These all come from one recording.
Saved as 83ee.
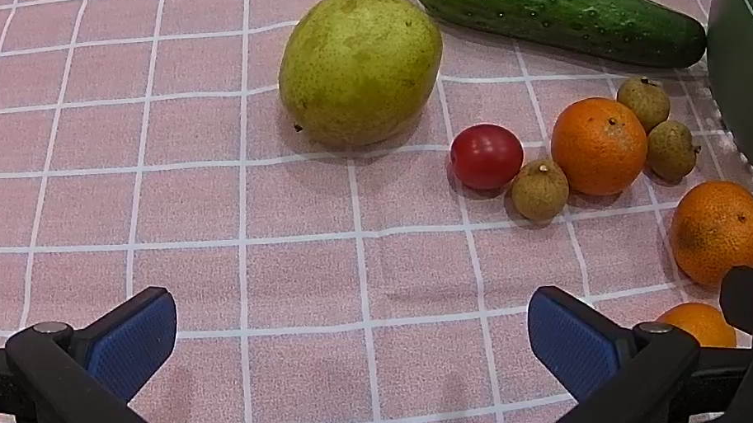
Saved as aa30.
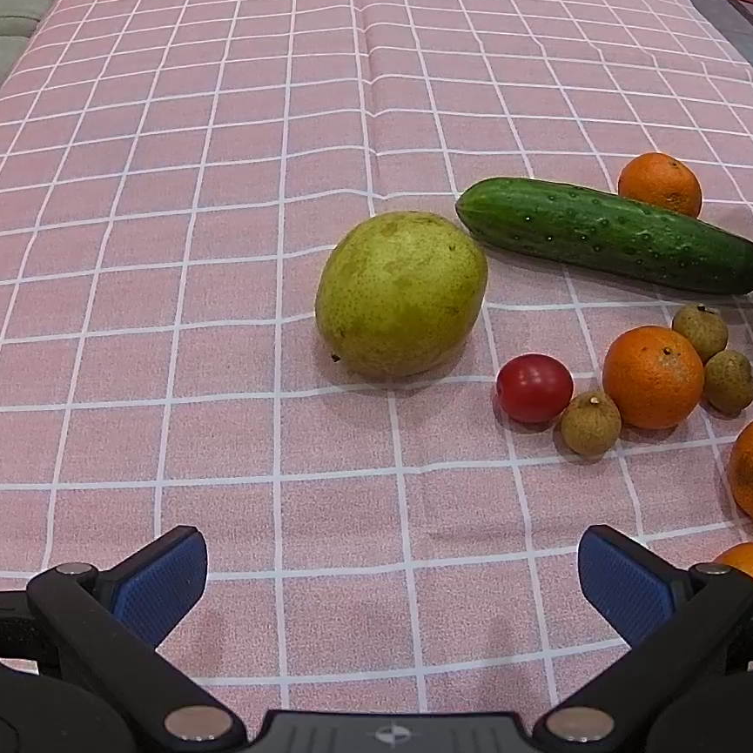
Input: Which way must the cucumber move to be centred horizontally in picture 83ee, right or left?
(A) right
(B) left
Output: B
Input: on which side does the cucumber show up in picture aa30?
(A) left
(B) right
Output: B
